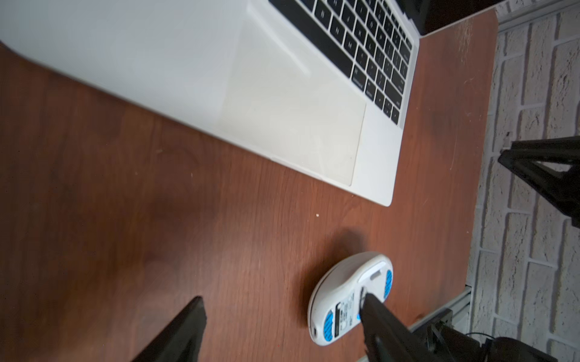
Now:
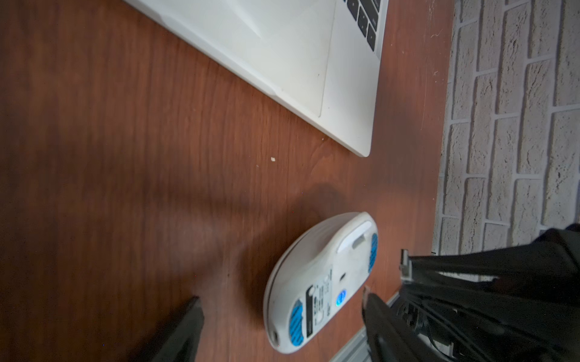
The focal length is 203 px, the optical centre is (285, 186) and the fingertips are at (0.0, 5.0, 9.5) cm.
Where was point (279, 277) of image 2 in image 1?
[319, 294]
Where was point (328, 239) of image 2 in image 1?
[352, 272]
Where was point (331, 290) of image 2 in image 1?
[353, 307]
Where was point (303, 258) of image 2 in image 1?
[334, 283]
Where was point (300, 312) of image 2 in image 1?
[331, 319]
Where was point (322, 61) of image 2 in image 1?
[354, 148]
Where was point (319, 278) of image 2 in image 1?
[345, 298]
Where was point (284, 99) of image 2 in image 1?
[327, 180]
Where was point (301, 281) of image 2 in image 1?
[333, 298]
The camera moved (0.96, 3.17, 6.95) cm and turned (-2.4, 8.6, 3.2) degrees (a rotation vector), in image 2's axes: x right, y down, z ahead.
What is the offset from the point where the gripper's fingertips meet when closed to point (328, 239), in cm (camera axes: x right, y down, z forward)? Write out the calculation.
In image 1: (352, 272)
Lens distortion: small, but non-square pixels can throw off triangulation
Depth by eye ≈ 12.5 cm
Right of the camera ≈ 2.6 cm
Down from the camera ≈ 3.1 cm
Offset = (right, down, depth) − fingertips = (2.6, 3.1, 12.5) − (0.0, 5.0, 9.5) = (2.6, -1.9, 3.0) cm
Is that point where the fingertips would close? no
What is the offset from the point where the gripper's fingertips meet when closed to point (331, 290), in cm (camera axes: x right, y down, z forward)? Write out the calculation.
In image 1: (353, 307)
Lens distortion: small
Without the rotation = (353, 307) rotated by (2.4, -8.6, -3.2) degrees = (325, 288)
Shift in x = 325 − 331 = -6 px, too small to triangulate
Depth by eye ≈ 12.8 cm
Right of the camera ≈ 2.9 cm
Down from the camera ≈ 6.1 cm
Offset = (right, down, depth) − fingertips = (2.9, 6.1, 12.8) − (0.0, 5.0, 9.5) = (2.9, 1.1, 3.3) cm
Is that point where the fingertips would close? no
